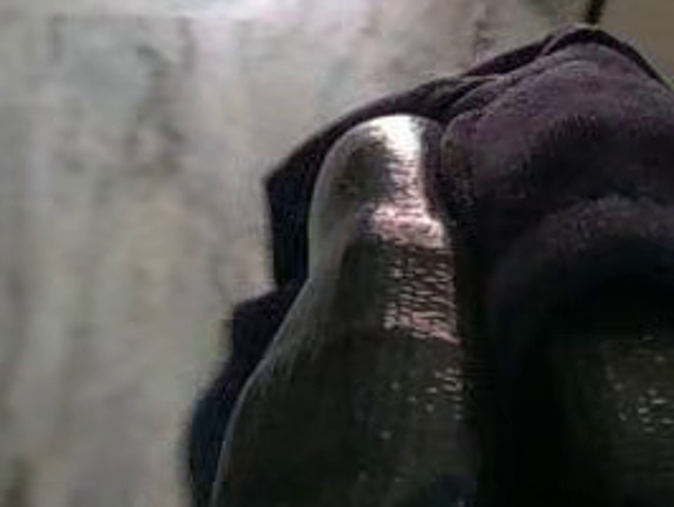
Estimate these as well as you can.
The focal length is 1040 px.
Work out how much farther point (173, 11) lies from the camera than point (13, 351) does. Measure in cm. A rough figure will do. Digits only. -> 28
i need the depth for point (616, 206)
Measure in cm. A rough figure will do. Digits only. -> 7
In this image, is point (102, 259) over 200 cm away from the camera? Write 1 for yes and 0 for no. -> 0
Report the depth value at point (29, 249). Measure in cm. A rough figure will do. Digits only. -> 94
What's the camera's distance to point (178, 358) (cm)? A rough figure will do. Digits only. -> 91
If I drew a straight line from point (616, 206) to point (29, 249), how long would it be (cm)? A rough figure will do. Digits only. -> 92
